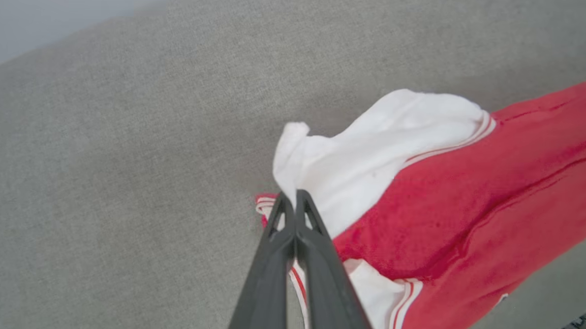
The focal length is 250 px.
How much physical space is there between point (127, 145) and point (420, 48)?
345 mm

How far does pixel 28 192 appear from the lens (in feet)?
0.865

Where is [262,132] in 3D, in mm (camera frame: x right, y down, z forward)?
(-32, -34, 265)

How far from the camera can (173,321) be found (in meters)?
0.242

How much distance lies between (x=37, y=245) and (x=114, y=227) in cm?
9.0

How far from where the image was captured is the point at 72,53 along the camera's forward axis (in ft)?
0.939

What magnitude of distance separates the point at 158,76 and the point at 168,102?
1.35 inches

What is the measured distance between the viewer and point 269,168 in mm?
259

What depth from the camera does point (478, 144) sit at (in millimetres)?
240

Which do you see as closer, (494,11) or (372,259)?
(372,259)

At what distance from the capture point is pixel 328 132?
26.6 cm

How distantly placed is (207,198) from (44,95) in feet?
0.755

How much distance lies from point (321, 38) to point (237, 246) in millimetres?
245

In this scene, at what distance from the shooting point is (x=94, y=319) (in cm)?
24.5

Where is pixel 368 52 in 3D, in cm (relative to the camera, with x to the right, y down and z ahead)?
(8.6, -12.9, 28.4)

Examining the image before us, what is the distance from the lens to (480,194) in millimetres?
236

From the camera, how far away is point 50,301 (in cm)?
24.9

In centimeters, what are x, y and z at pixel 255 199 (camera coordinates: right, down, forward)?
(-3.8, 3.5, 25.5)

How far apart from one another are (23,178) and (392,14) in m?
0.460
